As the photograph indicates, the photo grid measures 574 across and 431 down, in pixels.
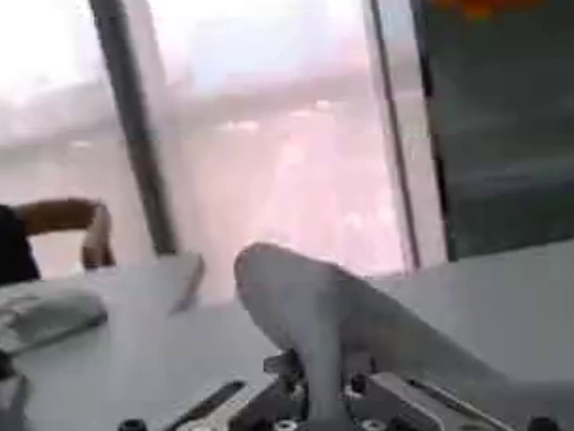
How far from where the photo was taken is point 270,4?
161.2 cm

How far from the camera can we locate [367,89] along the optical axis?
1.639 meters

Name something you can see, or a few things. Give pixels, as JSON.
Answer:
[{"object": "grey shirt", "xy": [431, 358]}]

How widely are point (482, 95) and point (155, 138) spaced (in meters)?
0.885

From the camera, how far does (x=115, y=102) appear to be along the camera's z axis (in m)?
1.721

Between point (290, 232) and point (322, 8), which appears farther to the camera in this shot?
point (290, 232)

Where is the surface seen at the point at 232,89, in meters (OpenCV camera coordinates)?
(-0.149, -0.343, 1.690)

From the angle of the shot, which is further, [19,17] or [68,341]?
[19,17]

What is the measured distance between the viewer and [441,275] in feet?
1.935

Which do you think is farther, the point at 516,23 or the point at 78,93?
the point at 78,93

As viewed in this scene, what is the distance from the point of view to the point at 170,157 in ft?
5.782

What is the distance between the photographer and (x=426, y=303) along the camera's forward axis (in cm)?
53.9

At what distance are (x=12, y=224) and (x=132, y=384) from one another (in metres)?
1.254

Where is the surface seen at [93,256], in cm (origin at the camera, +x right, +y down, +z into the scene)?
(-40.3, 8.6, 128.5)

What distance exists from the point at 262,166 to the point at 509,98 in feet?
2.193

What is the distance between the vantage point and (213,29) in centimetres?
165.2

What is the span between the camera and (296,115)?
168.7cm

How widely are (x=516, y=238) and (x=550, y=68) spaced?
40.3cm
